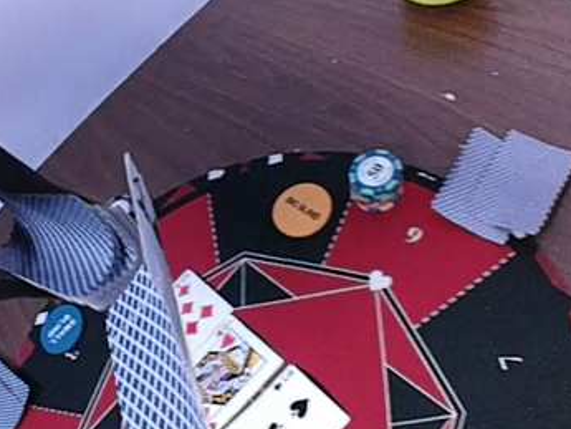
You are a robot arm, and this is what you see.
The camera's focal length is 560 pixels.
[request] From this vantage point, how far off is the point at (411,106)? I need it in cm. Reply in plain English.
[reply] It's roughly 47.4 cm from the lens.
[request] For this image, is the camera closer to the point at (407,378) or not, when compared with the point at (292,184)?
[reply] Yes
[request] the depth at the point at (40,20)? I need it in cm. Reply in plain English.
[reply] Depth: 60.2 cm.
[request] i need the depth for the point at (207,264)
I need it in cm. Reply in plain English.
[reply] That's 45.7 cm.
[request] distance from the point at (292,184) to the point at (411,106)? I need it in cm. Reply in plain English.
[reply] Just about 12.4 cm.
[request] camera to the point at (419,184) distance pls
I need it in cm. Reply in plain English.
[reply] I'd estimate 42.8 cm.
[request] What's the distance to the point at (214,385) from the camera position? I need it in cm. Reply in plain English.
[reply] 39.1 cm.
